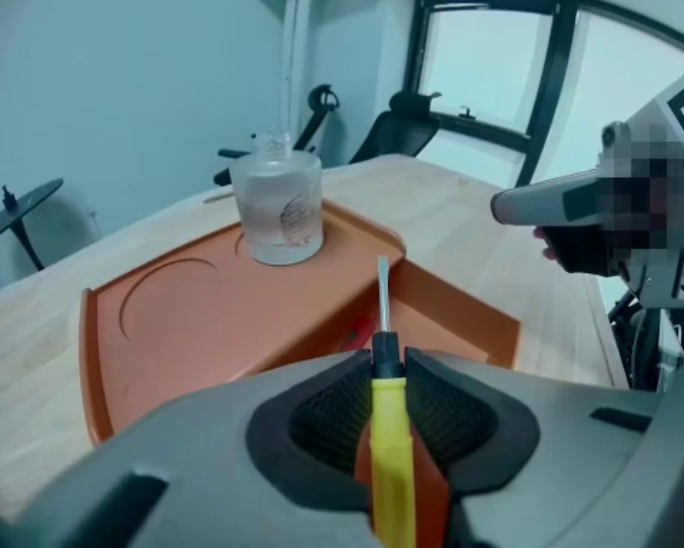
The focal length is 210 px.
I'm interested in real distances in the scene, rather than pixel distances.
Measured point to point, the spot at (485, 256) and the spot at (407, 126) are 94.3 cm apart.
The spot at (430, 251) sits 29.9 cm from the camera.
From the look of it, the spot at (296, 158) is 13.4 cm from the camera.
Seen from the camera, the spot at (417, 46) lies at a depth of 85.3 cm.
